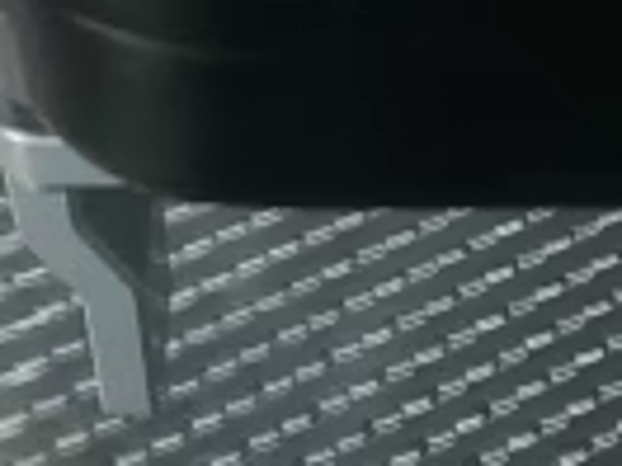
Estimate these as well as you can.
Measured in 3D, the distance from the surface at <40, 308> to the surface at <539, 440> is 17.8 cm.
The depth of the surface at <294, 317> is 48.9 cm.
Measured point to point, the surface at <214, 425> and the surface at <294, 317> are 5.0 cm apart.
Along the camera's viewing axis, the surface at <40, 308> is 46.4 cm out.
